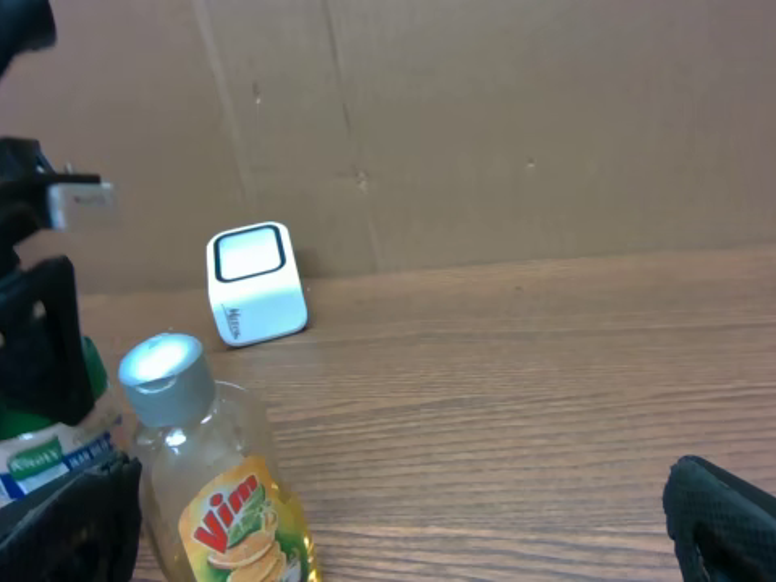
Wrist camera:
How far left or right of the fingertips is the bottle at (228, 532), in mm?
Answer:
Compared with the fingertips, the bottle at (228, 532) sits off to the side by 78 mm to the left.
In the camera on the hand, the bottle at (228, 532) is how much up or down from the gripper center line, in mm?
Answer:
In the eye-in-hand camera, the up/down gap between the gripper's aim and the bottle at (228, 532) is 111 mm down.
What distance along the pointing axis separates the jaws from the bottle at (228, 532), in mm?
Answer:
To be level with the bottle at (228, 532), the gripper must still advance 82 mm.
